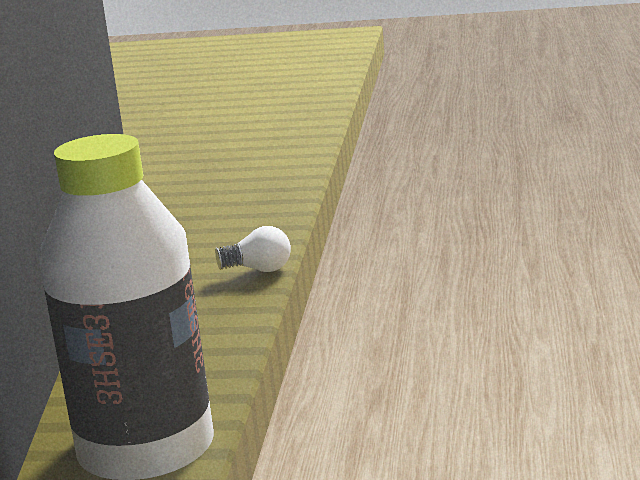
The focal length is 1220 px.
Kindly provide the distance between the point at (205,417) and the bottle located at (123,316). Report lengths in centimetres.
6.2 cm.
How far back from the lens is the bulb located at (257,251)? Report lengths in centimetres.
61.5 cm.
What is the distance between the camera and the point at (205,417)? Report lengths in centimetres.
47.0 cm.
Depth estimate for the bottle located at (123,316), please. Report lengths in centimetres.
43.2 cm.
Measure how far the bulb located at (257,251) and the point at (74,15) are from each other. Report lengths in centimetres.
16.1 cm.
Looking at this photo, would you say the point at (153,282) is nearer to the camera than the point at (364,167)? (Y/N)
Y.
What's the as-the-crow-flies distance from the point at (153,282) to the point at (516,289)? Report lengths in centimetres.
202.5 cm.
